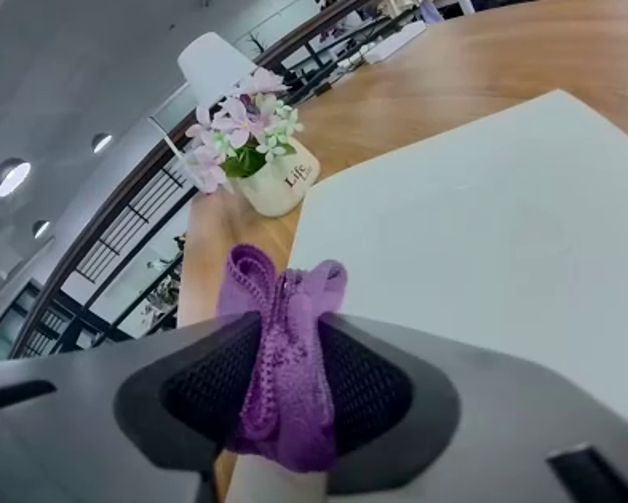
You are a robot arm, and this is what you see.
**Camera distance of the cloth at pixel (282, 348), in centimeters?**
Roughly 9.1 cm.

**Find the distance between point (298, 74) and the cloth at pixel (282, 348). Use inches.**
Roughly 172.4 in.

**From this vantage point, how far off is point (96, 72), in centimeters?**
Roughly 270.9 cm.

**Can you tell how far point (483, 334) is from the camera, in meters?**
Roughly 0.094 m.

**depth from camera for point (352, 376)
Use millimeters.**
Roughly 76 mm.

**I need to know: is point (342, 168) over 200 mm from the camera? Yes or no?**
Yes.

